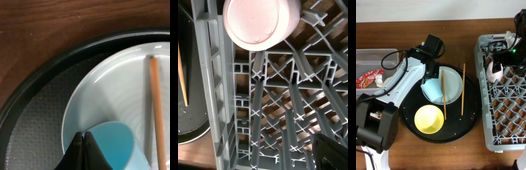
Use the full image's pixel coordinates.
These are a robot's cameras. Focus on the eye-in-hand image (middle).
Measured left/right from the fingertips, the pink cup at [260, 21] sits 0.6 in right.
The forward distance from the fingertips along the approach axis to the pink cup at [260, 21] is 2.6 in.
